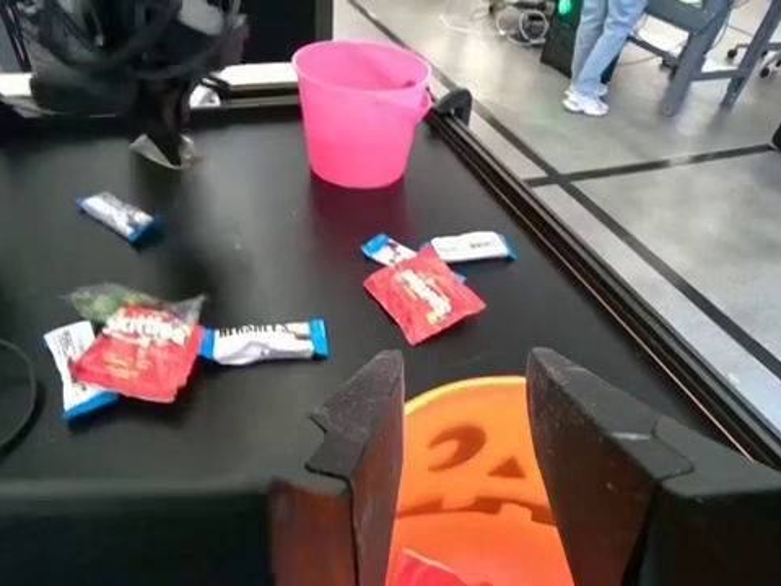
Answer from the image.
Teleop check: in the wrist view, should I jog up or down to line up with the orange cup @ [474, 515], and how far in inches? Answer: Down 6.5 inches
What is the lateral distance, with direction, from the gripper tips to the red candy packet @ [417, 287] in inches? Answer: Left 0.3 inches
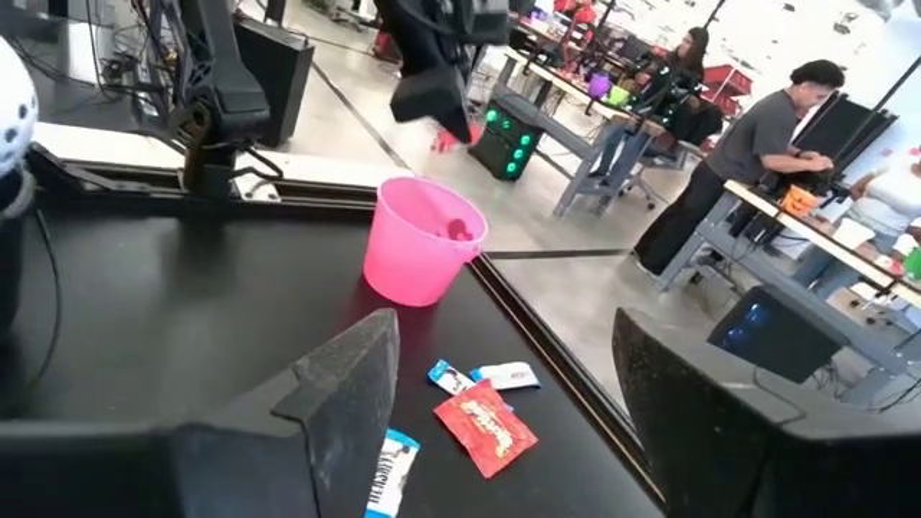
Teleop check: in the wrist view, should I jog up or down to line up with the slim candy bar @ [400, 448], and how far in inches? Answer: Down 9.9 inches
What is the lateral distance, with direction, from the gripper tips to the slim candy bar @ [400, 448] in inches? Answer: Left 2.5 inches
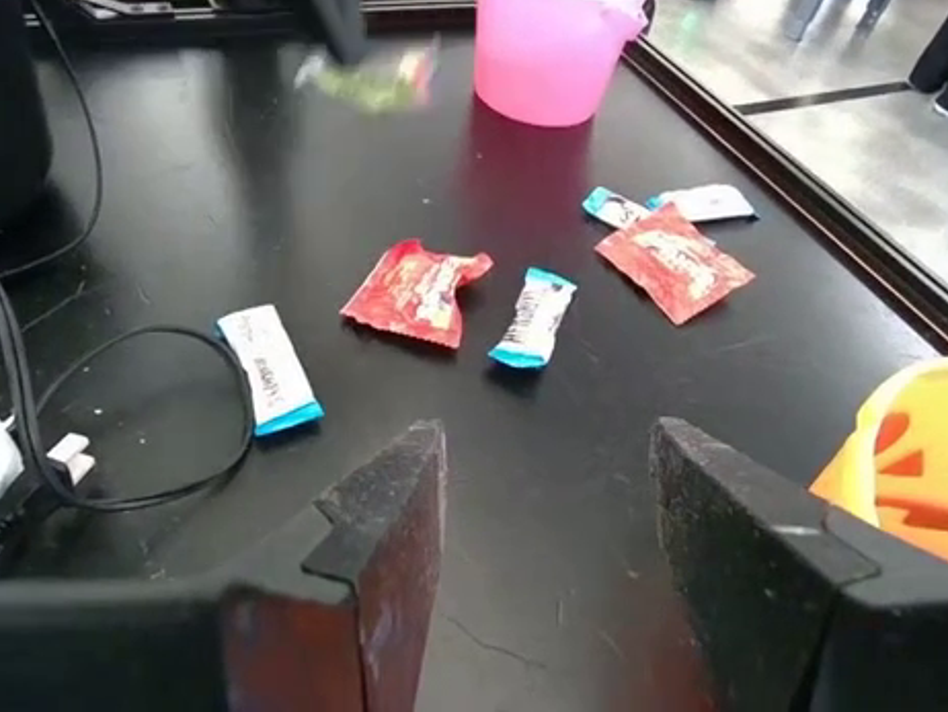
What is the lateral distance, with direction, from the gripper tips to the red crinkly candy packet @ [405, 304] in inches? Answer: Left 2.4 inches
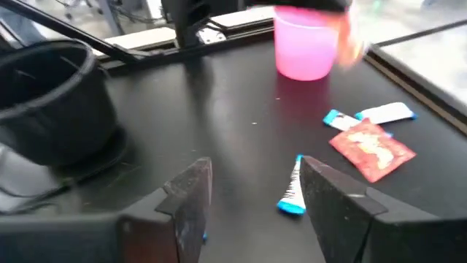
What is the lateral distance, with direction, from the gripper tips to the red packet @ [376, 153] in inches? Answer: Right 7.7 inches
